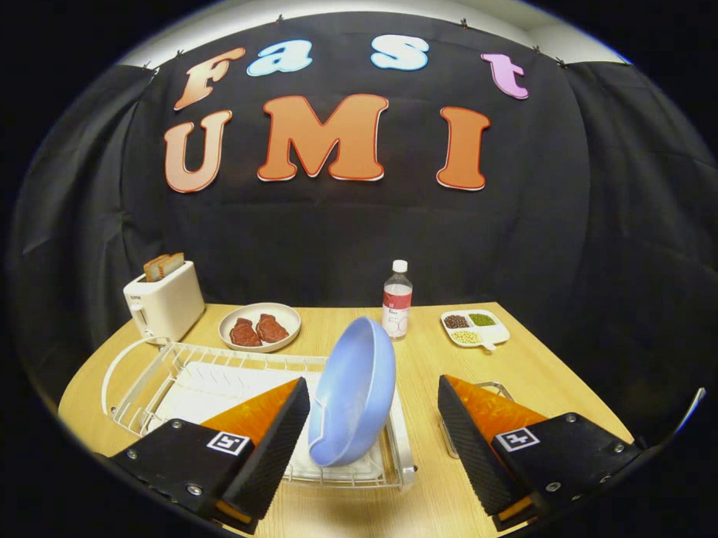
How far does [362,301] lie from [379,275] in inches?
4.11

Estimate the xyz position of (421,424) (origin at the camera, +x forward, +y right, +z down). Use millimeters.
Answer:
(283, 85, 249)

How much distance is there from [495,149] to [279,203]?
0.646 metres

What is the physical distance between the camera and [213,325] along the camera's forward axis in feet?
1.753

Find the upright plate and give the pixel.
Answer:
[352,392]

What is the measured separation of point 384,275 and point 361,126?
480mm

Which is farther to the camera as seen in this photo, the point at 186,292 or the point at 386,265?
the point at 386,265

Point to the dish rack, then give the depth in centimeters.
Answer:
(178, 377), 33.1 centimeters

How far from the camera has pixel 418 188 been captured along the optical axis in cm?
63.4

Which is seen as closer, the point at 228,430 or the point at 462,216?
the point at 228,430

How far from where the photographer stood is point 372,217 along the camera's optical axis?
0.659 metres

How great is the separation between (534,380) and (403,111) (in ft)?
2.593

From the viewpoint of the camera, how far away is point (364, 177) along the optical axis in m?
0.623

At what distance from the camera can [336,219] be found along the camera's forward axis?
661mm

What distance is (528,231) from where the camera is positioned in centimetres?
66.1

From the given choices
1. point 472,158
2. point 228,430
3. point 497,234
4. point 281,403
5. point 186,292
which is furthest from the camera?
point 497,234

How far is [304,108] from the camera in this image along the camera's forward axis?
21.73 inches

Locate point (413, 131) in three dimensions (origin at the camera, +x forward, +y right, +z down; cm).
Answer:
(58.0, 14.0, -42.7)

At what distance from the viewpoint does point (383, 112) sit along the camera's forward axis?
0.562m
